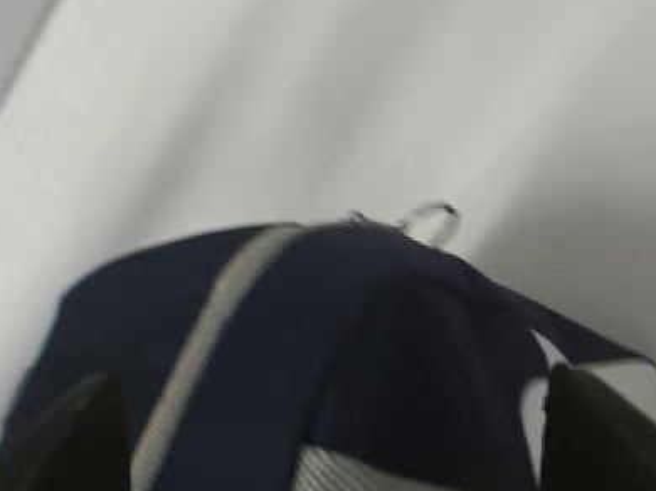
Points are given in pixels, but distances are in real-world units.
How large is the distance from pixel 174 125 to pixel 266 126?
9.3cm

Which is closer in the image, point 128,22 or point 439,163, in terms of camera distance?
point 439,163

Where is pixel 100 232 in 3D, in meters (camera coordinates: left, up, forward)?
(0.166, 0.009, 0.607)

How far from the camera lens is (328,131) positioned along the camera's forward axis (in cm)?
48.7

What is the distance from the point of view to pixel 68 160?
659mm

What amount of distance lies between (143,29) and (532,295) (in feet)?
1.325

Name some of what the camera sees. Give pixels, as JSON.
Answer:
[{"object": "bag", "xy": [238, 443]}]

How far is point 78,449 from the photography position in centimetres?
9.8

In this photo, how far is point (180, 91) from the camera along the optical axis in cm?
59.2

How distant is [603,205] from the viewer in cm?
36.3

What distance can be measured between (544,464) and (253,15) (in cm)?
49.3

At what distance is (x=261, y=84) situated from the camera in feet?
1.768

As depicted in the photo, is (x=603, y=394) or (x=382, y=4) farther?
(x=382, y=4)

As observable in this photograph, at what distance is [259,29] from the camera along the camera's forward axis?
555mm

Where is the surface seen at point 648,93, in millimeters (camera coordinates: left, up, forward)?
(-143, 68, 369)

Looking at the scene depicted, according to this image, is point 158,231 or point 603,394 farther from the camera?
point 158,231

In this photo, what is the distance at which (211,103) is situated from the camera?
0.566 meters

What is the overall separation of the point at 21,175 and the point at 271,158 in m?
0.290
